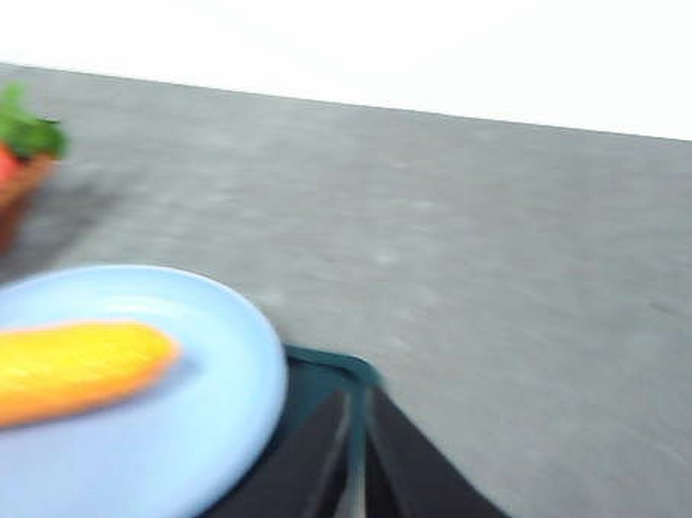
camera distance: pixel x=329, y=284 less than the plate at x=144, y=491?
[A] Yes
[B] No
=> B
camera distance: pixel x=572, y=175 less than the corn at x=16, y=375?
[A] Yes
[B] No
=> B
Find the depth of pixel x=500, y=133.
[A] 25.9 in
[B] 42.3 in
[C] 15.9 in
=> A
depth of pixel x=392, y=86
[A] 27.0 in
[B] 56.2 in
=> A
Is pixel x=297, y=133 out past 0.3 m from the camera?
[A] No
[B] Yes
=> B
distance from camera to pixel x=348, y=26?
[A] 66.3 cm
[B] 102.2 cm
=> A
